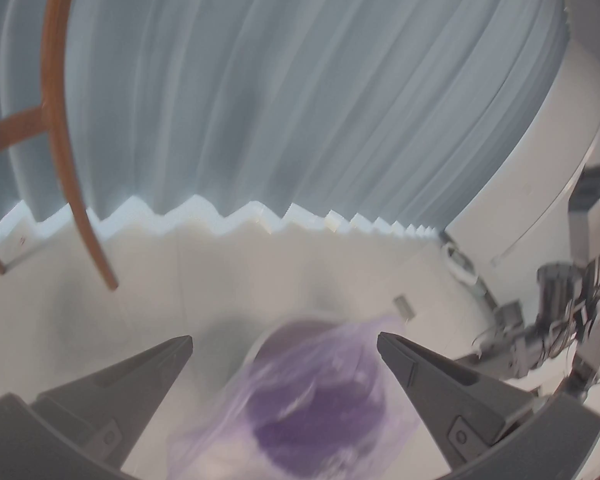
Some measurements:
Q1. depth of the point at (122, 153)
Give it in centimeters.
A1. Depth: 36.1 cm.

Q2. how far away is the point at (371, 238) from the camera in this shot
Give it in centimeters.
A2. Its depth is about 107.9 cm.

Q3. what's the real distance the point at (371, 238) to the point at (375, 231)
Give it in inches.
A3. About 4.4 in, straight-line.

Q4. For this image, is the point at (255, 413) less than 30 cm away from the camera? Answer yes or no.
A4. Yes

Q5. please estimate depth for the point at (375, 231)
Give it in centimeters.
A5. The camera is 116.4 cm from the point at (375, 231).

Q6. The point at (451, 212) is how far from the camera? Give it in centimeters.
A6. 156.9 cm, roughly.

